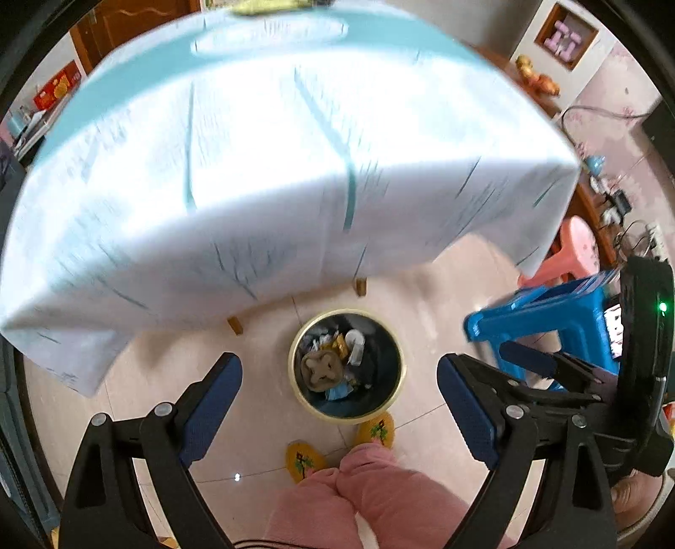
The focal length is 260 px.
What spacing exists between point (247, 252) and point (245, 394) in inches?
25.54

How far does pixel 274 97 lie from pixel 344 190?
3.60 inches

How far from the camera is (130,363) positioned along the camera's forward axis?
2.083 feet

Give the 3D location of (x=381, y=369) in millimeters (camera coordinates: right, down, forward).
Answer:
(111, 208, 617)

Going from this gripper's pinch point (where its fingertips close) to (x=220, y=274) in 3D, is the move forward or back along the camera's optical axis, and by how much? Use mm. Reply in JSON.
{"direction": "forward", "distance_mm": 38}

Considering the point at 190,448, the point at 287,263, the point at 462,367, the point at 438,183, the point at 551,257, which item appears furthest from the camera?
the point at 551,257

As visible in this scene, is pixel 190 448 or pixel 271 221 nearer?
pixel 190 448

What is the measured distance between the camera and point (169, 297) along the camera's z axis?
0.552ft

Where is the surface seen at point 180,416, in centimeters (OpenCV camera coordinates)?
(-5.2, 4.4, 6.7)

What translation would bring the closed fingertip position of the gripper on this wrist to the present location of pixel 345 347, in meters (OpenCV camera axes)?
(0.024, 0.122, 0.513)

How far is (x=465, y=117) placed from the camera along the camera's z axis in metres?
0.156

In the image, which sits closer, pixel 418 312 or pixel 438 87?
pixel 438 87

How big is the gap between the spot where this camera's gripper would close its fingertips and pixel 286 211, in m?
0.079

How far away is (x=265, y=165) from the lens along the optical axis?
0.121 metres

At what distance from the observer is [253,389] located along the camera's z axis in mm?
679

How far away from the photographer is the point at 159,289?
151 millimetres

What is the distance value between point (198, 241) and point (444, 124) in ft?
0.585

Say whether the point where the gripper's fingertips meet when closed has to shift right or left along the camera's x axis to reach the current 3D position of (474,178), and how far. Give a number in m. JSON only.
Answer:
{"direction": "right", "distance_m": 0.101}

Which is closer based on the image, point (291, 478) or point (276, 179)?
point (276, 179)

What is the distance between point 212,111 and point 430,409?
85.7cm

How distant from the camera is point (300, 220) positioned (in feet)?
0.478

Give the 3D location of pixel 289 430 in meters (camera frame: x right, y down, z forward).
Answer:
(-0.135, 0.418, 0.656)

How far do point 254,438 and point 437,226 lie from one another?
2.389 ft

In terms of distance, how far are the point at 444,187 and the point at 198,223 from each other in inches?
6.11

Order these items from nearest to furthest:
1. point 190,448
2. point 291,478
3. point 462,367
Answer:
point 190,448, point 462,367, point 291,478

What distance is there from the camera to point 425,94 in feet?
0.522

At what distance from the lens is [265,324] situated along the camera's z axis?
738 mm
